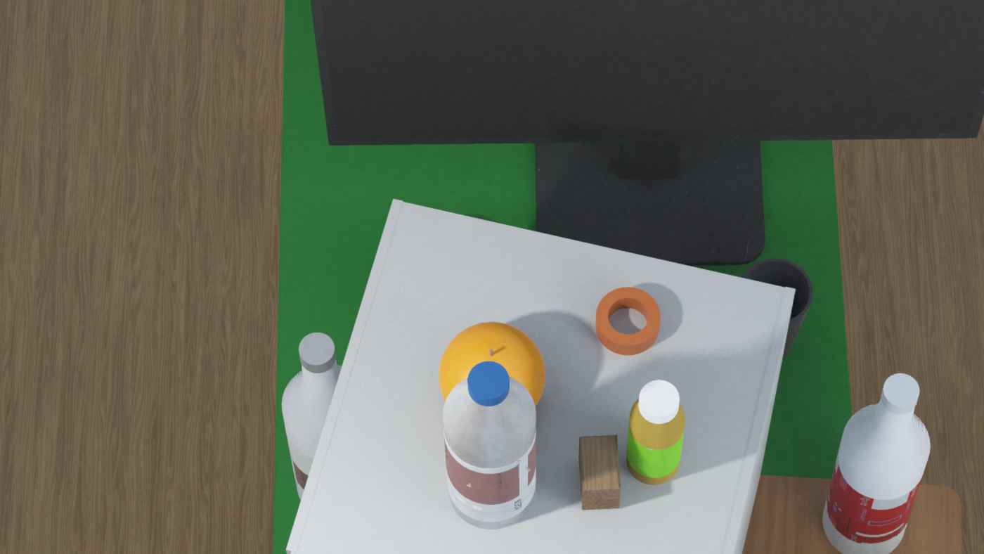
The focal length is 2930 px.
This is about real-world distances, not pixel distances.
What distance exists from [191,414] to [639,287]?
57.81 inches

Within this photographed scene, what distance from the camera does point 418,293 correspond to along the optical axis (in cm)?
235.1

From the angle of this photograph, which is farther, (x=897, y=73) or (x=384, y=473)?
(x=897, y=73)

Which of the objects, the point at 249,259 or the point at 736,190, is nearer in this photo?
the point at 736,190

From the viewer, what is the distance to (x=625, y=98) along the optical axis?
2.678 meters

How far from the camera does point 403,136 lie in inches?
107.91

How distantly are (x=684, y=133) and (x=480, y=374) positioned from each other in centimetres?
70.4

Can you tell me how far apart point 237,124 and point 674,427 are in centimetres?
180.2

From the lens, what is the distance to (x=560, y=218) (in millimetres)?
2824

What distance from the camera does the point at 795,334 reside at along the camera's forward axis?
272.1 cm

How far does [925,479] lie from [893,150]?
47.0 cm

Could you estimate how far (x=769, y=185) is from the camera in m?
2.848

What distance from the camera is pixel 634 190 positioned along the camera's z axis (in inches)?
111.67

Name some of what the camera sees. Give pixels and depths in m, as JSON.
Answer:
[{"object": "block", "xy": [599, 472], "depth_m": 2.234}, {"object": "monitor", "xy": [649, 97], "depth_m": 2.677}]

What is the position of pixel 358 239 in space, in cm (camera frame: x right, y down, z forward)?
(-12.9, -3.6, 282.8)

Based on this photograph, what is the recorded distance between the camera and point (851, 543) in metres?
2.649

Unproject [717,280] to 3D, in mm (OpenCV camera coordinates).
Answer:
(182, 3, 2353)
